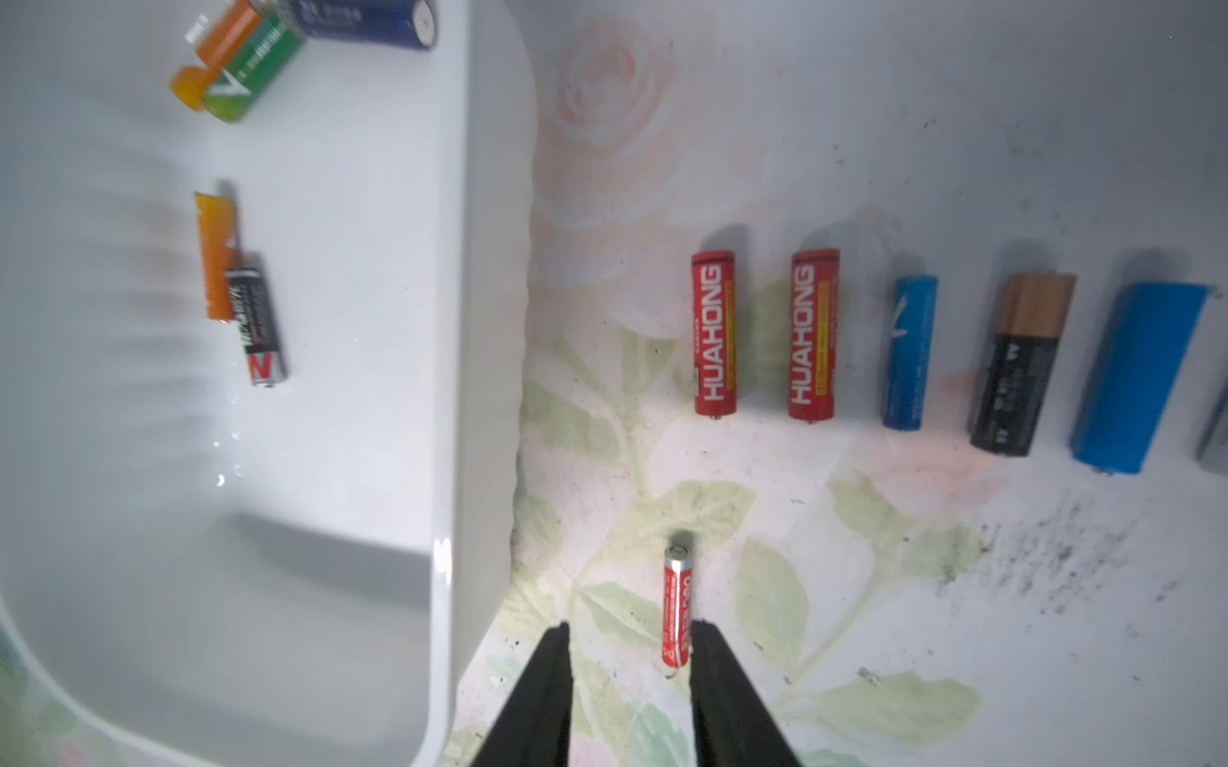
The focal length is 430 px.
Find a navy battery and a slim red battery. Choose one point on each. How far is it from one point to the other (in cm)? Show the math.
Navy battery: pixel (914, 289), depth ≈ 12.3 cm
Slim red battery: pixel (675, 640), depth ≈ 15.8 cm
Gap across the image ≈ 12.9 cm
Depth gap = 15.8 − 12.3 = 3.5 cm
Straight-line distance = √(gap across the image² + depth gap²) = √(12.9² + 3.5²) = 13.4 cm
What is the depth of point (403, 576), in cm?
18.2
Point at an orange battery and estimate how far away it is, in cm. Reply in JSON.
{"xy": [215, 209], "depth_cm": 16.0}
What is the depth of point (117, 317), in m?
0.15
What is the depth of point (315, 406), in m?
0.18
